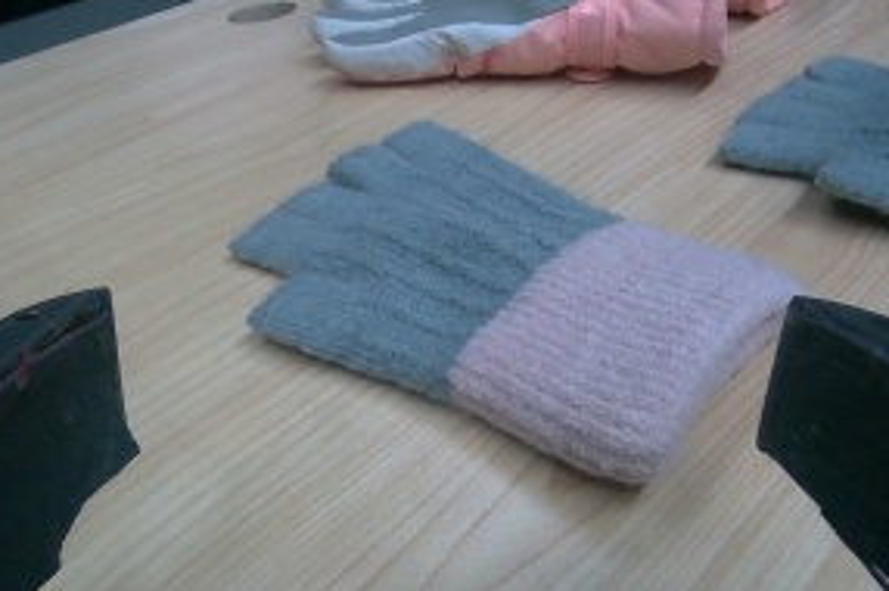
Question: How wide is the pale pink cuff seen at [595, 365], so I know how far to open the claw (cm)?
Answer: I'd estimate 5.3 cm.

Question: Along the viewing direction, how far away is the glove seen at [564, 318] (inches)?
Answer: I'd estimate 6.5 in.

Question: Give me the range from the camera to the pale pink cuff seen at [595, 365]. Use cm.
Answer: Maybe 15.2 cm.

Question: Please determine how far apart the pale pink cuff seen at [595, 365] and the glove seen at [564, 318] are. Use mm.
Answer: Approximately 17 mm.

